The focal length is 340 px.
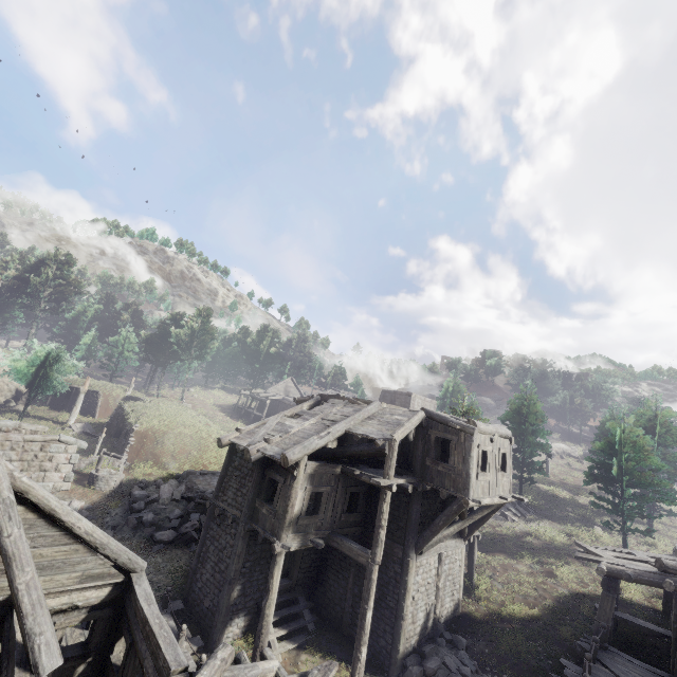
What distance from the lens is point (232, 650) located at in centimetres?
762

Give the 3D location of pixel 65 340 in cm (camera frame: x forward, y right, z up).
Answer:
(5456, -4408, -26)

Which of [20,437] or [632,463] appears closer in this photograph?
[20,437]

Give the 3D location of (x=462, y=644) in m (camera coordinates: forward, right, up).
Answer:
(14.27, 5.24, -12.91)

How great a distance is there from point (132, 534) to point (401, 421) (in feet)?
51.8

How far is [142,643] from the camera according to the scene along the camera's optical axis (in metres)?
8.40

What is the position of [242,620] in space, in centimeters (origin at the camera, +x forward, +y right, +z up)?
(1370, -387, -1141)

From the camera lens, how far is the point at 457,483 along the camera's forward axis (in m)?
13.6

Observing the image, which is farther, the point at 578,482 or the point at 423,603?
the point at 578,482

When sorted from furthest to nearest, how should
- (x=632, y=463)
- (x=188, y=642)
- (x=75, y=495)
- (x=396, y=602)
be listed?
(x=632, y=463) → (x=75, y=495) → (x=396, y=602) → (x=188, y=642)

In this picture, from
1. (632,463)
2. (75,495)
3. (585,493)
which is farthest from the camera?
(585,493)

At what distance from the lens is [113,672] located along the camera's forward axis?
9.30 m

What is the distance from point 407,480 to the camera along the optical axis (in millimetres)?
13867

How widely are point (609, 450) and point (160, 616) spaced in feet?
94.6

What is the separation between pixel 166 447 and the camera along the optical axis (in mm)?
26734

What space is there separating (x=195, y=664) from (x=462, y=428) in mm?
12500

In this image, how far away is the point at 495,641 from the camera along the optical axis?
578 inches

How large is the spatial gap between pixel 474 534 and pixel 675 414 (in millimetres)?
25844

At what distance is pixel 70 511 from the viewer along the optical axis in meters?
9.10

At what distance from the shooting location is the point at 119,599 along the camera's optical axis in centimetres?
1002

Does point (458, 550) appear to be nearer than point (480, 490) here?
No

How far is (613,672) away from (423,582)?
632 centimetres

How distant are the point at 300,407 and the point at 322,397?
1597mm
